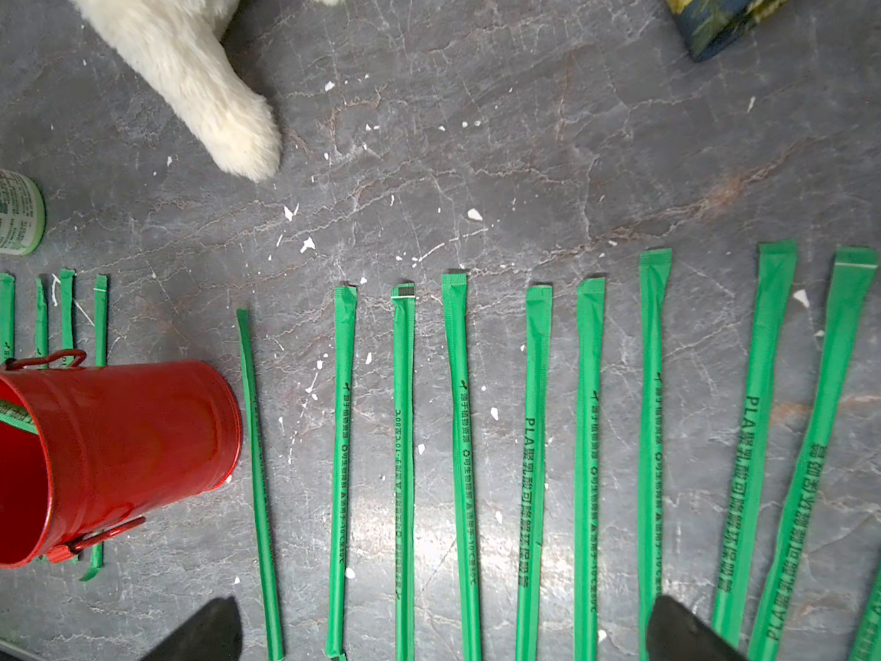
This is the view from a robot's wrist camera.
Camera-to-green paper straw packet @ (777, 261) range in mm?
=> 191 millimeters.
